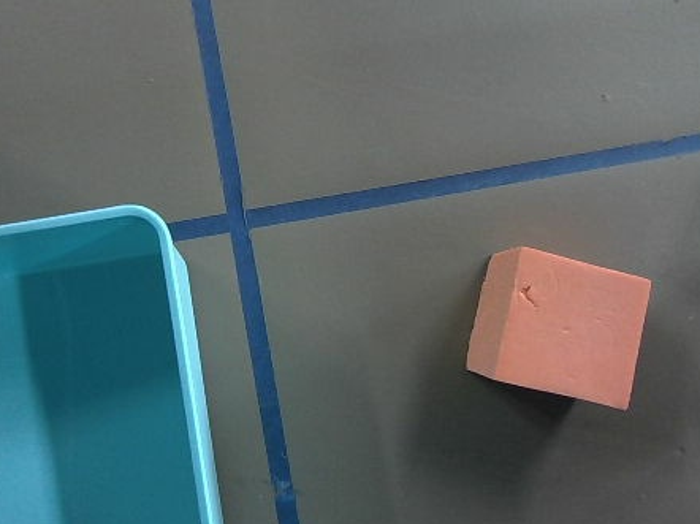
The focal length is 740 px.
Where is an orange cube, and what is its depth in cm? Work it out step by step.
Location: (561, 318)
Endpoints: (479, 306), (638, 343)
Size in pixels = √((638 − 479)² + (343 − 306)²) = 163 px
Real size ≈ 7.6 cm
Depth = focal length × real size / size in pixels = 740 × 7.6 / 163 = 34.5 cm
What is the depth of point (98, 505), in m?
0.35
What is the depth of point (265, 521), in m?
0.36
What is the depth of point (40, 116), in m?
0.37
